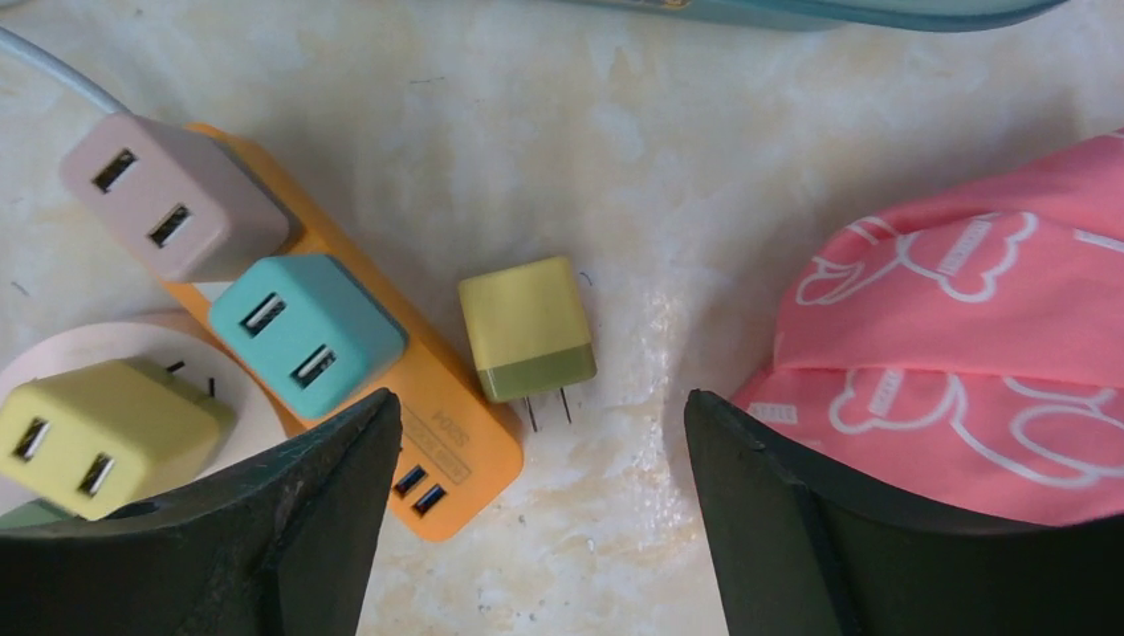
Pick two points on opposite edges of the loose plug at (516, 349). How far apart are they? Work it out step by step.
Real size ≈ 4.0 cm
Edges: (476, 360), (588, 332)
Apparent size = √((588 - 476)² + (360 - 332)²) = 115 px
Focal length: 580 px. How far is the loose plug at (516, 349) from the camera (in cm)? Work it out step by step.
Depth = focal length · real size / apparent size = 580 · 4.0 / 115 = 20.2 cm
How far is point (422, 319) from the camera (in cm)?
21.6
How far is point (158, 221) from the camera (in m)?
0.140
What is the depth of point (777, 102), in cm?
22.0
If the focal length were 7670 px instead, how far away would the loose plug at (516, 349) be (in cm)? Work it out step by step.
Depth = focal length · real size / apparent size = 7670 · 4.0 / 115 = 266.8 cm
